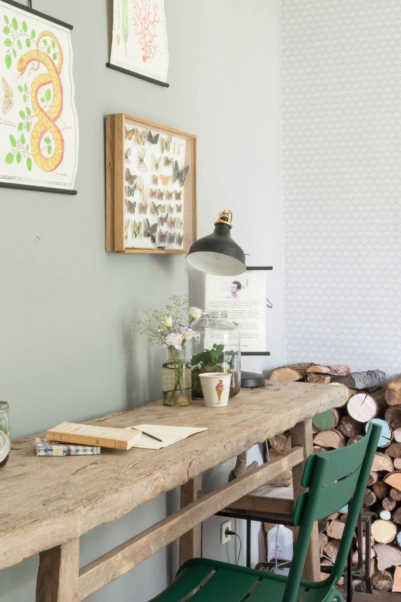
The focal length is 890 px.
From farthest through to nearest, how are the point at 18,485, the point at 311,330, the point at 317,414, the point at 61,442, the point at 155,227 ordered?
1. the point at 311,330
2. the point at 317,414
3. the point at 155,227
4. the point at 61,442
5. the point at 18,485

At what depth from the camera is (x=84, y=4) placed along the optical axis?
242 centimetres

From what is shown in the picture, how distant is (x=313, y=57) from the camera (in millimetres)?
3864

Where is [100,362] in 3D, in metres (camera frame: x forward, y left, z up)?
(2.52, 0.28, -0.17)

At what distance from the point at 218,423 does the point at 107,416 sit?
1.14ft

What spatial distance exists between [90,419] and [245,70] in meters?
1.72

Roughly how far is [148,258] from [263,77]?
1308 millimetres

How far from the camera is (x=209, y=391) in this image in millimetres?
2511

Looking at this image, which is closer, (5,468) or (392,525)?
(5,468)

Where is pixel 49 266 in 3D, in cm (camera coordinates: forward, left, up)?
(228, 39, 9)

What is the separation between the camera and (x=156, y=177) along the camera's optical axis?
277cm

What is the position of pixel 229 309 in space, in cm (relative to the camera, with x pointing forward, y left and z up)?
(306, -10, -3)

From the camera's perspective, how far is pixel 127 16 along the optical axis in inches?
103

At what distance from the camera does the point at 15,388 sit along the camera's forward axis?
215 cm

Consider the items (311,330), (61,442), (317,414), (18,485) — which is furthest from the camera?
(311,330)

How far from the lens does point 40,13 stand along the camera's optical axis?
2.21 meters

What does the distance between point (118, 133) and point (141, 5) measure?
17.8 inches

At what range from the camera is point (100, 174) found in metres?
2.51

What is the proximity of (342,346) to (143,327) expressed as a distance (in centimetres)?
136

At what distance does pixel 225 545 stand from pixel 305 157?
166 cm

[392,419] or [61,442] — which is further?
[392,419]

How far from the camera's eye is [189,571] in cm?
224

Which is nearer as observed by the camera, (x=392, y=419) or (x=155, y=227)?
(x=155, y=227)
